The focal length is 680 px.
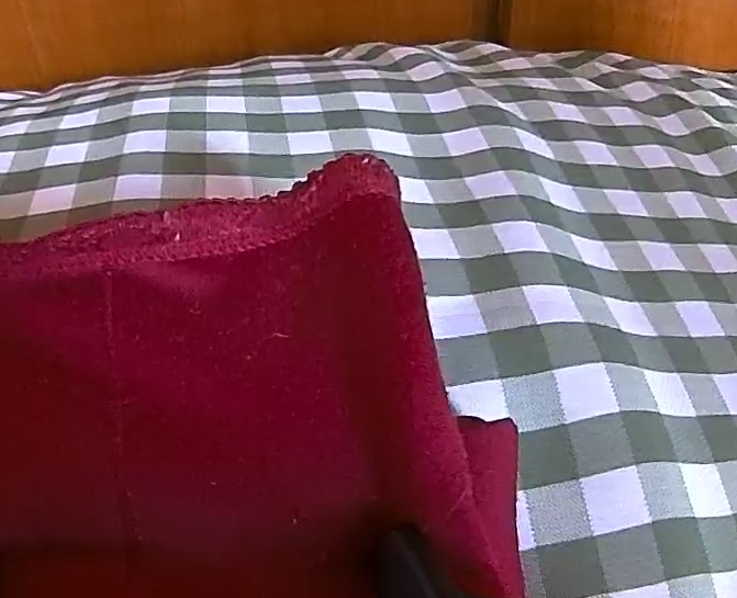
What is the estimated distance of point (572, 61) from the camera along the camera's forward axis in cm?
34.6

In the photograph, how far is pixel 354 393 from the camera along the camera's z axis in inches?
5.05

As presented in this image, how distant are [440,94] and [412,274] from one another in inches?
6.23

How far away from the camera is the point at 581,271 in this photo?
210 mm

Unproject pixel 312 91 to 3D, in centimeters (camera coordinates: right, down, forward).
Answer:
(-2.0, -8.7, 27.5)

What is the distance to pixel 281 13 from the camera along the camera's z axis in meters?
0.38

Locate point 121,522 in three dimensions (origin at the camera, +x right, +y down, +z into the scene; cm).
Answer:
(-4.1, 3.8, 10.4)

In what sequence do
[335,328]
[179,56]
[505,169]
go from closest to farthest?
[335,328] → [505,169] → [179,56]

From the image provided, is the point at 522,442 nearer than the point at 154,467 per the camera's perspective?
No

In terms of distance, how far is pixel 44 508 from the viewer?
0.340 ft

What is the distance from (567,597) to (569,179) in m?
0.16

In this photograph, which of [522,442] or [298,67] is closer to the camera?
[522,442]

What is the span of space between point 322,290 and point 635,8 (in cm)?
38.5

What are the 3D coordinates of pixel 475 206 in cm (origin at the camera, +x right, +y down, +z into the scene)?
(3.7, -3.1, 22.6)

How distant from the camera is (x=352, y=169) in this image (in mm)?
160

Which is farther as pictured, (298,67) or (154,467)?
(298,67)

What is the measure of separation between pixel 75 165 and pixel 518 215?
0.16 meters

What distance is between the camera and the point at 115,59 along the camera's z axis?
14.65 inches

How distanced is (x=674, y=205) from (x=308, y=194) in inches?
6.59

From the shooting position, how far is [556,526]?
143mm

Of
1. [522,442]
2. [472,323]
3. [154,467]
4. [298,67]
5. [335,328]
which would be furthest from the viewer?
[298,67]

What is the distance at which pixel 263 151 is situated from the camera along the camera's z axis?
0.770 ft
